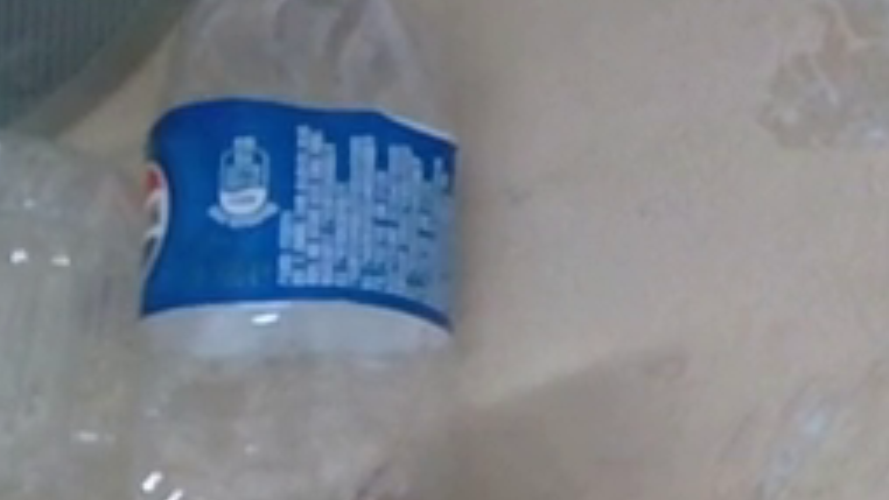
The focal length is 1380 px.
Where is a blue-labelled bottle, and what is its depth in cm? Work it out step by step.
Pixel: (302, 152)
Endpoints: (149, 188), (453, 198)
Span in pixels = √((453 - 149)² + (198 - 188)²) = 304 px
Real span ≈ 5.9 cm
Depth = focal length × real span / span in pixels = 1380 × 5.9 / 304 = 26.8 cm
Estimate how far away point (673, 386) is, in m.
0.29
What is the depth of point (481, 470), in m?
0.29
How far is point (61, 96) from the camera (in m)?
0.30
